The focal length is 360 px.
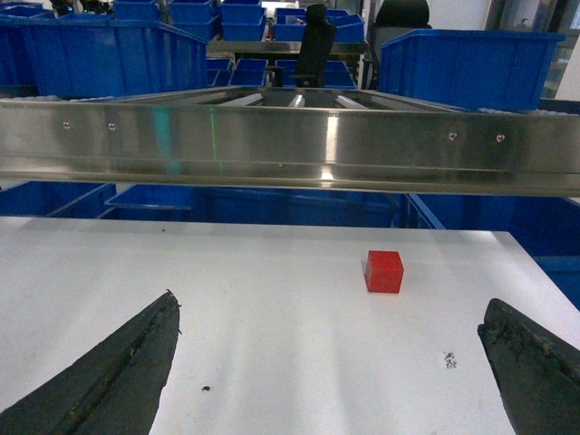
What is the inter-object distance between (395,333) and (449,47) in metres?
0.745

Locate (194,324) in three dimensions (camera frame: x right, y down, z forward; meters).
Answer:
(-0.106, 0.101, 0.369)

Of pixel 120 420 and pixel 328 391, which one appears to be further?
pixel 328 391

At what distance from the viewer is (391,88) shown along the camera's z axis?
1.071m

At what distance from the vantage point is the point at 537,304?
1.335ft

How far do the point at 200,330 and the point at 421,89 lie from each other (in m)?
0.786

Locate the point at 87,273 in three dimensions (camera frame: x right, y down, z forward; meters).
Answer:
(-0.256, 0.057, 0.437)

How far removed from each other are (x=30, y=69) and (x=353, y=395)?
44.96 inches

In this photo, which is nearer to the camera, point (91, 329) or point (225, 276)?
point (91, 329)

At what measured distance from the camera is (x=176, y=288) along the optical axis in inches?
16.36

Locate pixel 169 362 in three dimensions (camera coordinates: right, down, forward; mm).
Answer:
(-34, 36, 96)

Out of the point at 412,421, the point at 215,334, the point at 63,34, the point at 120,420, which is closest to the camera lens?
the point at 120,420

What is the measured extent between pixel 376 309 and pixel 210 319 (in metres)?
0.176

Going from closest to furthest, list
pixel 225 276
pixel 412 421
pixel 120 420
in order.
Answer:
1. pixel 120 420
2. pixel 412 421
3. pixel 225 276

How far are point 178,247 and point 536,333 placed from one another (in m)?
0.456

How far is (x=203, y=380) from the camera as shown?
313 millimetres

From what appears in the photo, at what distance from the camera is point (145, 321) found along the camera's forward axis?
0.085m

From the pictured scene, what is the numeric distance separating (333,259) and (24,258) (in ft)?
1.297

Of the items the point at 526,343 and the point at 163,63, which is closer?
the point at 526,343

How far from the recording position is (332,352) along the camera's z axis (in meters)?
0.342

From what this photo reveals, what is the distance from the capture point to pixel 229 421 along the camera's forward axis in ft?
0.926

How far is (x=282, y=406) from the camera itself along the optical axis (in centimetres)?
29.5

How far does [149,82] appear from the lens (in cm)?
89.8
